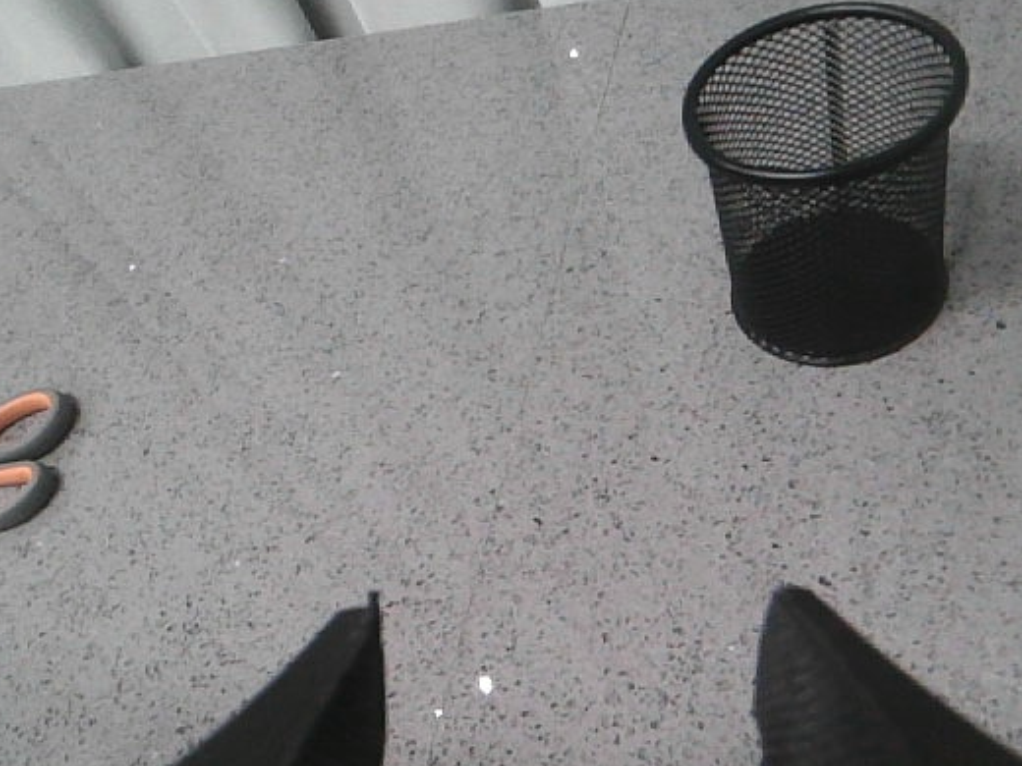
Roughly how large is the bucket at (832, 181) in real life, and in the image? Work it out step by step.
Real span ≈ 12.5 cm
Edge pixels: (797, 361), (835, 4)
Apparent span = sqrt((835 - 797)^2 + (361 - 4)^2) = 359 px
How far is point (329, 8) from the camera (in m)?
0.635
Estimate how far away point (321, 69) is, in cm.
60.1
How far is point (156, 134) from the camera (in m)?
0.607
